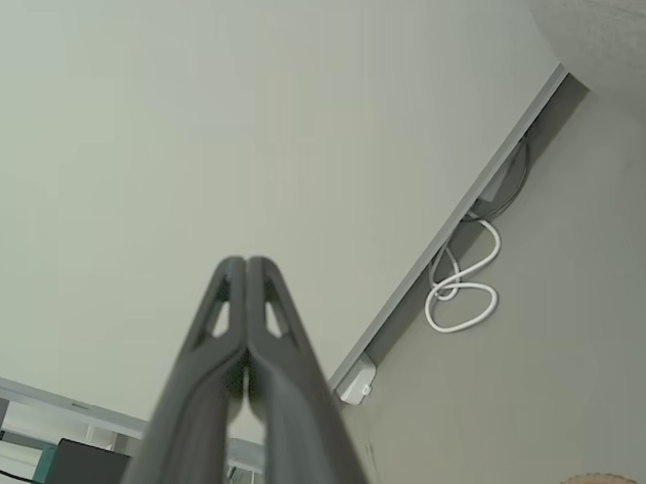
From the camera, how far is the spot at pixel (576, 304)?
0.668 m
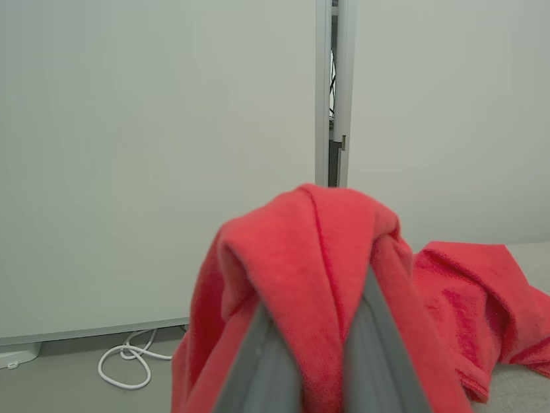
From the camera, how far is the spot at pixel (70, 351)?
0.846 m
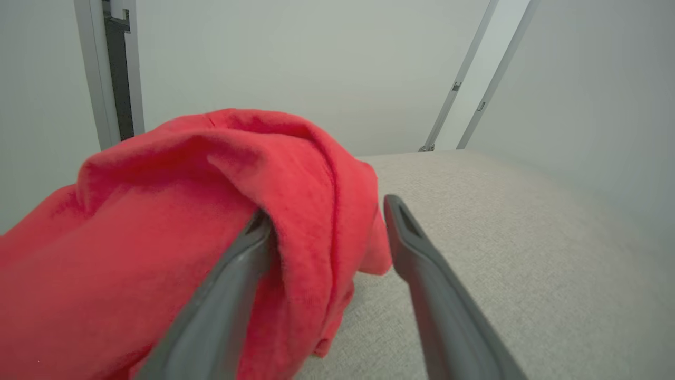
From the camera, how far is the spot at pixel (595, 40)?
0.676 m
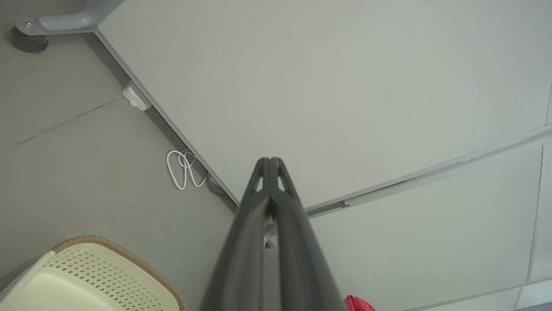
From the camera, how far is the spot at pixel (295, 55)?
0.610 m
